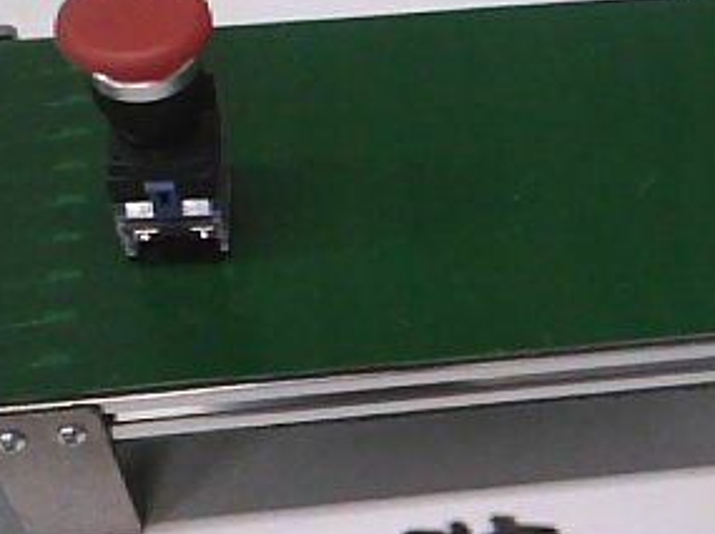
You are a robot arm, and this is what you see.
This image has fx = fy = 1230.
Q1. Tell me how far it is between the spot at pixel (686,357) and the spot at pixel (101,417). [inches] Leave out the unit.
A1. 6.3

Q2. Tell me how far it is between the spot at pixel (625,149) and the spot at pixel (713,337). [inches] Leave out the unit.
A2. 3.0

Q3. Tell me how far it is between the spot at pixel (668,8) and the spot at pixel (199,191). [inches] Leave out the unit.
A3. 7.3

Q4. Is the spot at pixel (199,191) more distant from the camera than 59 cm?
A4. Nope

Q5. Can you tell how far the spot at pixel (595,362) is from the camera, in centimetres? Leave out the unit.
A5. 33.2

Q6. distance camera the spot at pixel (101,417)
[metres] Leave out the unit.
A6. 0.334

